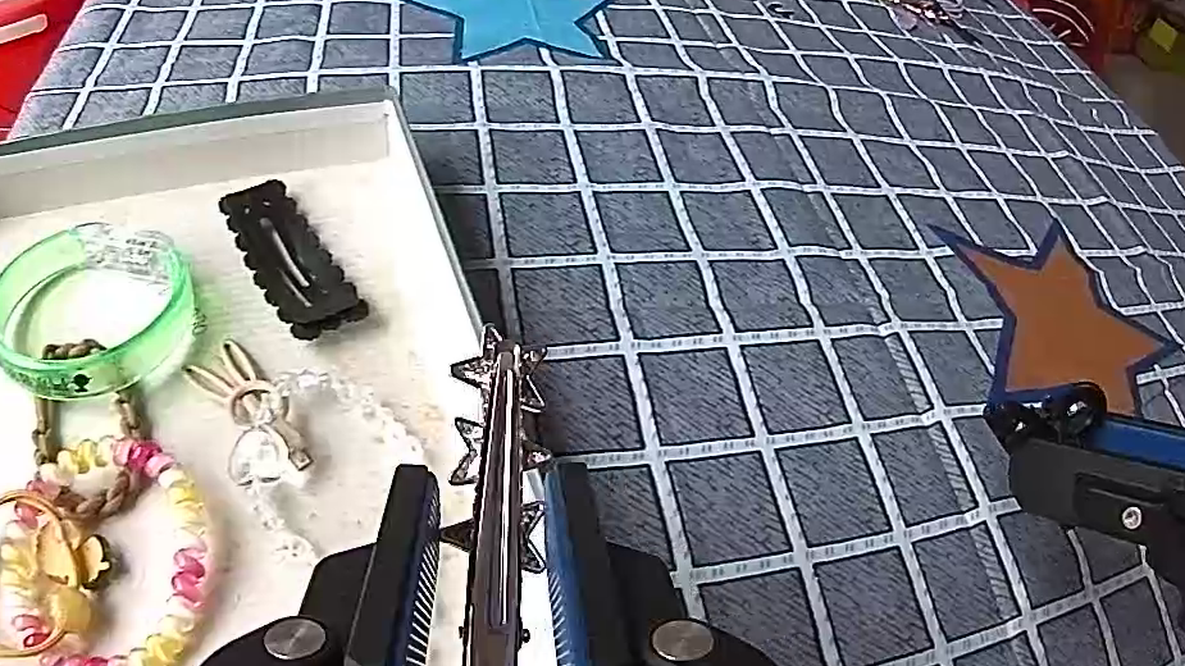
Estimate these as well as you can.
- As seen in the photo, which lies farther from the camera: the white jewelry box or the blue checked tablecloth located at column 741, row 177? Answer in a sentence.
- That's the blue checked tablecloth.
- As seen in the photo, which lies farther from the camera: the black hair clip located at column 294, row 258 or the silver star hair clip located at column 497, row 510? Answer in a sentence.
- That's the black hair clip.
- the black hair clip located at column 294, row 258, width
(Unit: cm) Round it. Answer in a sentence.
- It's about 3 cm across.
